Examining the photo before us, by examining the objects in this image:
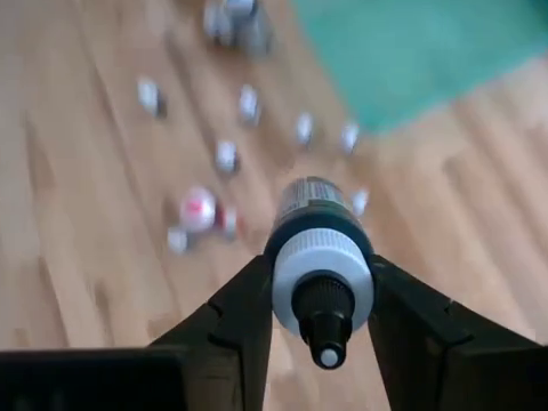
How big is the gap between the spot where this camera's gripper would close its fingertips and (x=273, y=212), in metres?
0.295

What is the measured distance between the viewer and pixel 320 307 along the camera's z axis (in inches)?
3.23

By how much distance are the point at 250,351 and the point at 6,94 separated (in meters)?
0.564

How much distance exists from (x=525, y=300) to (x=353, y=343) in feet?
0.576

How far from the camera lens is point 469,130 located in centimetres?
38.7

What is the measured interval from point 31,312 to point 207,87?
326 mm

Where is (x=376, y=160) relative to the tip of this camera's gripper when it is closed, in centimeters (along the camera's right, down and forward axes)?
(9.7, -6.8, 28.8)

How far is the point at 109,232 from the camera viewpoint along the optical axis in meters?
0.426

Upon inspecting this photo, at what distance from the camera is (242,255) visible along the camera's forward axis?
1.311 ft

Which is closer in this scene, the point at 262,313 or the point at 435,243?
the point at 262,313

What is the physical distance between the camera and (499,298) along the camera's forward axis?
359 mm

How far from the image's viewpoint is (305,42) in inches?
17.09

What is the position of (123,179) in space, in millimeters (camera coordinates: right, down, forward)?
(-174, -30, 435)

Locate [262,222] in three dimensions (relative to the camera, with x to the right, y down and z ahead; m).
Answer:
(-0.013, 0.018, 0.403)

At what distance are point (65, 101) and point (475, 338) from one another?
0.527 metres

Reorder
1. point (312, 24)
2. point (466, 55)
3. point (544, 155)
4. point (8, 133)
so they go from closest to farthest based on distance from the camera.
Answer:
point (544, 155)
point (466, 55)
point (312, 24)
point (8, 133)

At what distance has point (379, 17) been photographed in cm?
42.6

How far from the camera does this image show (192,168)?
426mm

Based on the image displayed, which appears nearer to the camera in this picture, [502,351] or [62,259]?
[502,351]

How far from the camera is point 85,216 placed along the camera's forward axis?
0.434m

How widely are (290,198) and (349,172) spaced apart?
0.278m

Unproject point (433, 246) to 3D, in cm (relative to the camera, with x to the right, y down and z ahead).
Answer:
(16.4, 4.2, 37.4)

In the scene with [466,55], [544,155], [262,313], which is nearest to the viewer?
[262,313]

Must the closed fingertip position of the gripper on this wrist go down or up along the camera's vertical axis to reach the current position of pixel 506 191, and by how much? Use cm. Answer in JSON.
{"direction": "up", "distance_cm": 3.4}

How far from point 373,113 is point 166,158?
0.793 ft

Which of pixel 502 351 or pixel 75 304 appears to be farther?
pixel 75 304

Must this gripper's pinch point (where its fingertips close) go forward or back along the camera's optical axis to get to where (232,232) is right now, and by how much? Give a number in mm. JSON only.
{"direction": "forward", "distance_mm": 296}
